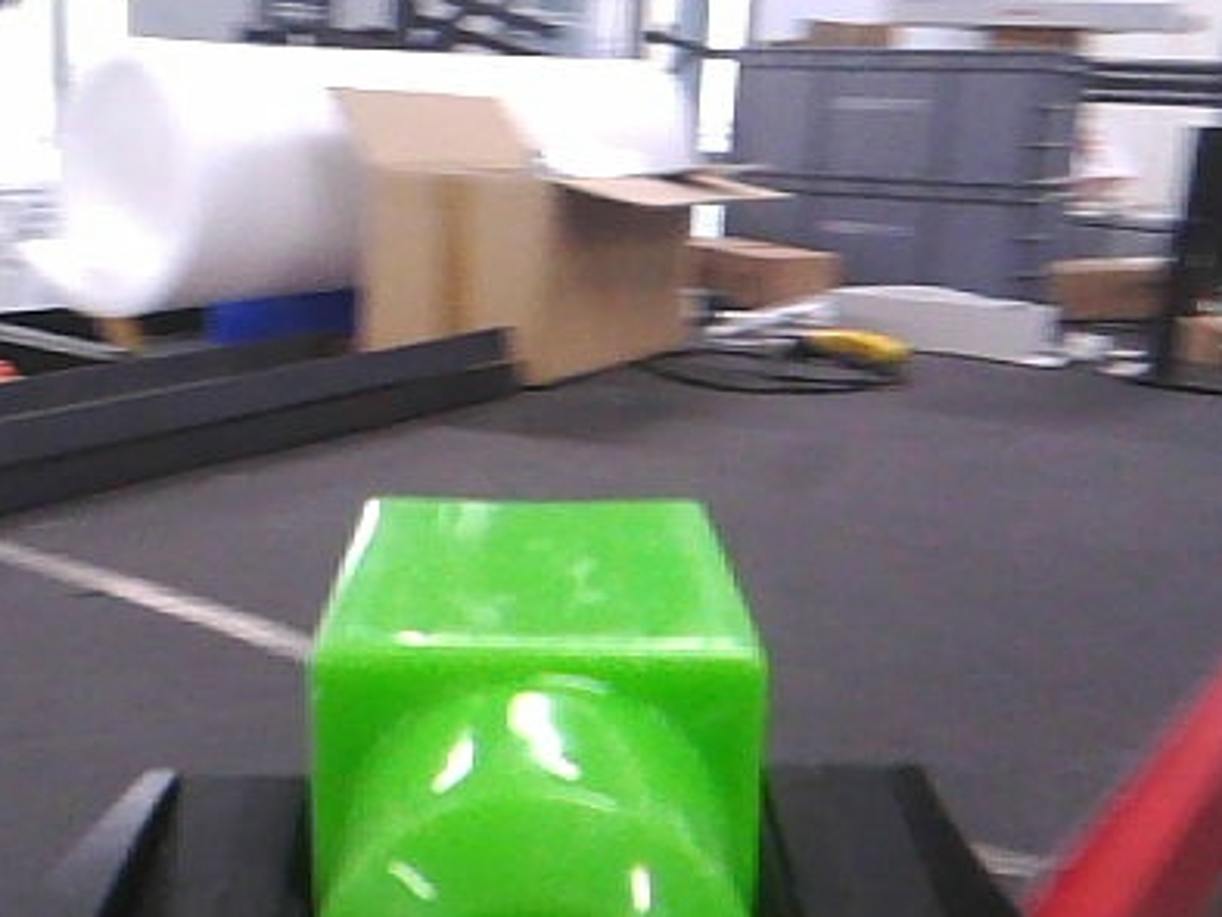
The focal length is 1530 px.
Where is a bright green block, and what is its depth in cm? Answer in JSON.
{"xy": [536, 672], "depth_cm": 10.5}
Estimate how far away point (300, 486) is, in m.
1.374
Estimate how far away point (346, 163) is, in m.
2.001
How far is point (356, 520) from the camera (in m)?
1.271
